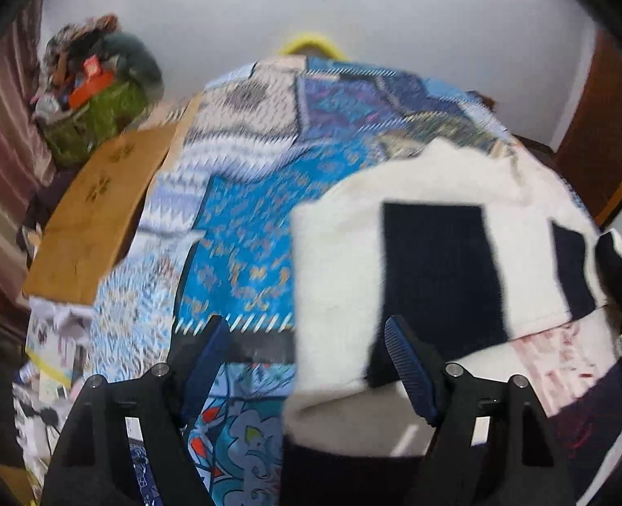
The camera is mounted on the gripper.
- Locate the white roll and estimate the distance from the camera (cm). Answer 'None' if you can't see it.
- None
- In this picture, how far from the camera is the surface at [374, 241]? Use a full sentence.
- The surface at [374, 241] lies at roughly 19.5 cm from the camera.
- What is the depth value of the blue patchwork quilt near [245, 235]? Use a full sentence. Answer 'None' if you can't see it.
- In this image, the depth of the blue patchwork quilt near [245, 235] is roughly 26.2 cm.
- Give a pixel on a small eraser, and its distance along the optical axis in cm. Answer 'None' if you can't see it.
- None
